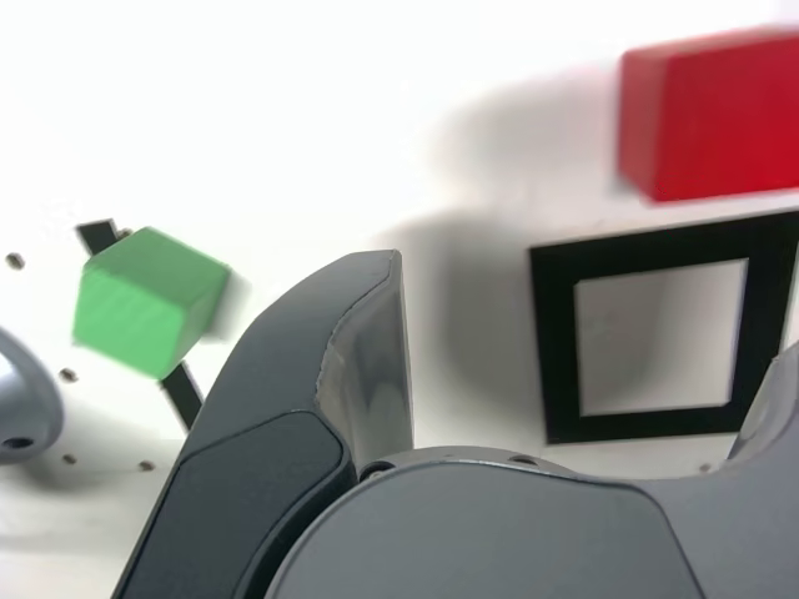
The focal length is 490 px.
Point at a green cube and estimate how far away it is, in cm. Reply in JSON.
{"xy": [144, 303], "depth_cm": 17.9}
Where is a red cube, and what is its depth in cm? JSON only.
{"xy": [712, 115], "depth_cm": 13.0}
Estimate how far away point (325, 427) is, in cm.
7.2
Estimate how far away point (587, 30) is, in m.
0.154
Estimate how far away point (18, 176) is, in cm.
20.6
